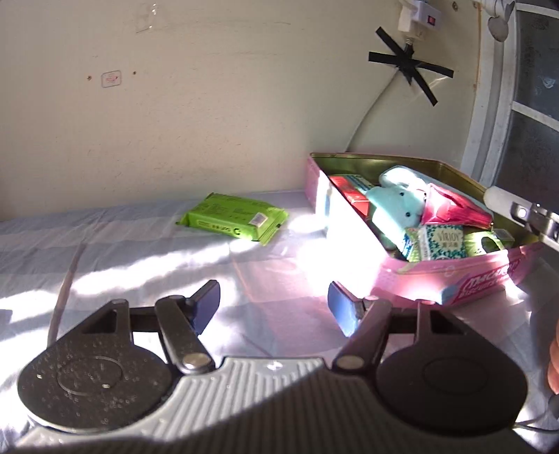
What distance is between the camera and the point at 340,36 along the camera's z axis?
13.17 inches

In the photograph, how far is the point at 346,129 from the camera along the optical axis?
43.1 cm

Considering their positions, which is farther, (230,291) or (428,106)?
(428,106)

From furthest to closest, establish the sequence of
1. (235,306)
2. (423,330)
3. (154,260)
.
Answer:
(154,260) → (235,306) → (423,330)

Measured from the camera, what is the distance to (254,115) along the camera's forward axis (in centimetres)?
38.5

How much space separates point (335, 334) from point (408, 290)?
0.07 metres

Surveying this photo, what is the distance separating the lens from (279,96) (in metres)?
0.38

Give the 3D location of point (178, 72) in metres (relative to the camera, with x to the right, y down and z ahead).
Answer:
(-0.138, -0.223, 0.318)

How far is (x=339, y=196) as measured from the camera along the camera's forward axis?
274mm

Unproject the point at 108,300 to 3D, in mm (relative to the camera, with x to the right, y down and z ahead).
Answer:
(-169, 78, 222)

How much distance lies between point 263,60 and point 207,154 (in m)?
0.17

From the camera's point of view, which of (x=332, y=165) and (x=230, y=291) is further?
(x=332, y=165)

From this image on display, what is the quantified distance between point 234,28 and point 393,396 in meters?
0.42

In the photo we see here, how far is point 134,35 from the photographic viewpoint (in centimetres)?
26.5

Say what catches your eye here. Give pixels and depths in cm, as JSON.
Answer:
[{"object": "pink tin", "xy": [412, 275], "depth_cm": 18.2}, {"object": "bedsheet", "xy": [146, 251], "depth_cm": 29.3}, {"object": "black tape cross", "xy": [412, 66], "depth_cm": 37.5}]

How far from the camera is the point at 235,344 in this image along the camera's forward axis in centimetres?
19.6

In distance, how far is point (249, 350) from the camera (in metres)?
0.19

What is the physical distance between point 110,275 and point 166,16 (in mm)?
361
